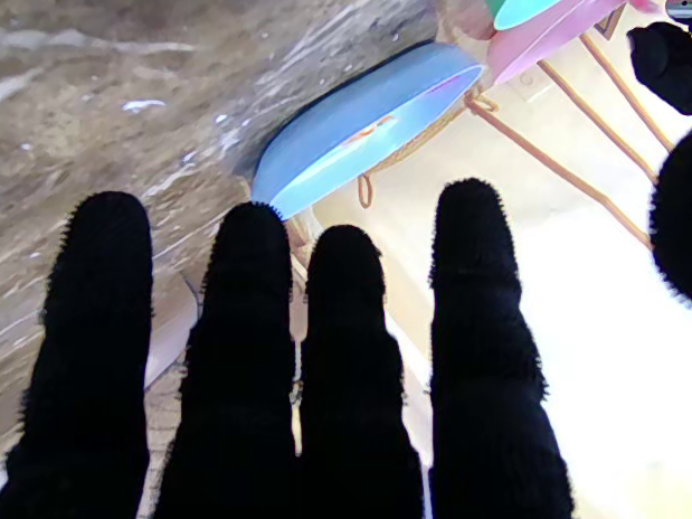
Compare the depth of pixel (513, 407) and pixel (462, 210). Which is farther?
=> pixel (462, 210)
I'd like the distance from the camera to pixel (657, 373). [millimeters]
=> 655
What's the camera depth reading for pixel (358, 345) (millimeters)?
=> 118
How far away from the viewer does pixel (376, 132) sit (millimeters)?
=> 334
